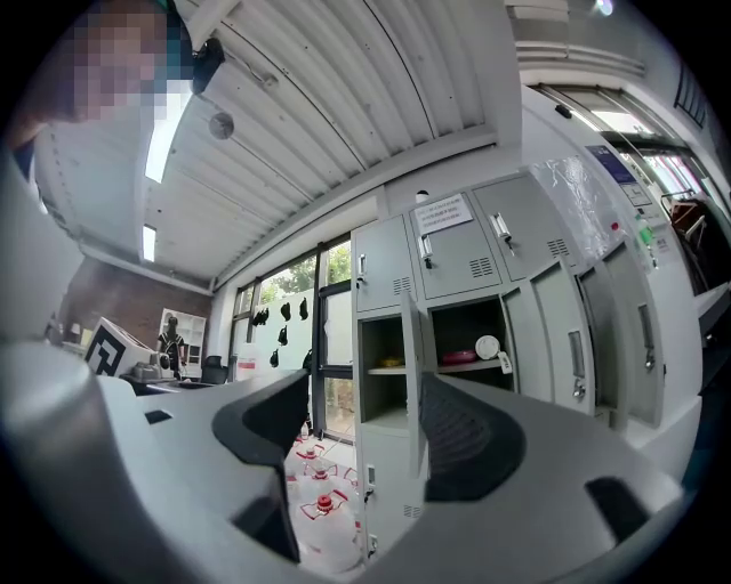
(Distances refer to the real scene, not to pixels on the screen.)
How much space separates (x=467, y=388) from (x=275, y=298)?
284.4cm

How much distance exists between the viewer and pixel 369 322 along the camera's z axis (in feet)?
2.58

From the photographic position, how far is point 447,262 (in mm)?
589

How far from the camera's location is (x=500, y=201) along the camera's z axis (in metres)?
0.53

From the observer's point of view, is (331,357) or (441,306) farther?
(331,357)

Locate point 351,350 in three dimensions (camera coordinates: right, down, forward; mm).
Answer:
(-135, 582, 1556)

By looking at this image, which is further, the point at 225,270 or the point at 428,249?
the point at 225,270

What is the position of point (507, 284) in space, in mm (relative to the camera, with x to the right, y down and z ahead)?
(455, -13, 462)

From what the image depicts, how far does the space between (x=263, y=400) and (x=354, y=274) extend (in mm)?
760

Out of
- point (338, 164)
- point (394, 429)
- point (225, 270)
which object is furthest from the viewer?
point (225, 270)

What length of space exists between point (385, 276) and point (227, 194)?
214.9 cm

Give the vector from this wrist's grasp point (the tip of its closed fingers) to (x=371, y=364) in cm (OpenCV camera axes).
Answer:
(3.4, 28.0, 61.3)

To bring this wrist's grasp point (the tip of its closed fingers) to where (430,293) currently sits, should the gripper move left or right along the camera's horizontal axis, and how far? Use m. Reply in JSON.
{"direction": "right", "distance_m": 0.237}

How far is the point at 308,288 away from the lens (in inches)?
84.56

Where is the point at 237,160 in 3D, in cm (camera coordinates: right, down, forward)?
(-124.7, -124.9, 120.5)

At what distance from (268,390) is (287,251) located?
2541 millimetres

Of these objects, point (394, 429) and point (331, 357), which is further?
point (331, 357)

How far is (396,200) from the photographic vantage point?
1.40m

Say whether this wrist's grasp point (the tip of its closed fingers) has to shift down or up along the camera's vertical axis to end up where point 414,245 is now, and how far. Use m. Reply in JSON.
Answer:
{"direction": "up", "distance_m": 0.229}

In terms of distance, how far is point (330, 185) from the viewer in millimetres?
1705

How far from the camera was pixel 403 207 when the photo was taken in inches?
52.42

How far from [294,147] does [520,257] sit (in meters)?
1.84

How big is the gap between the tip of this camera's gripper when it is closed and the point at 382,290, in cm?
59.9

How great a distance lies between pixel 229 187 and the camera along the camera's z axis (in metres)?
1.46

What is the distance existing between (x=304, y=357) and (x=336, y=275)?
1023mm

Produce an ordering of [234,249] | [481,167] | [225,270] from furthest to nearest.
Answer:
[225,270]
[234,249]
[481,167]

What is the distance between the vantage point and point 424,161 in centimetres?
127.2
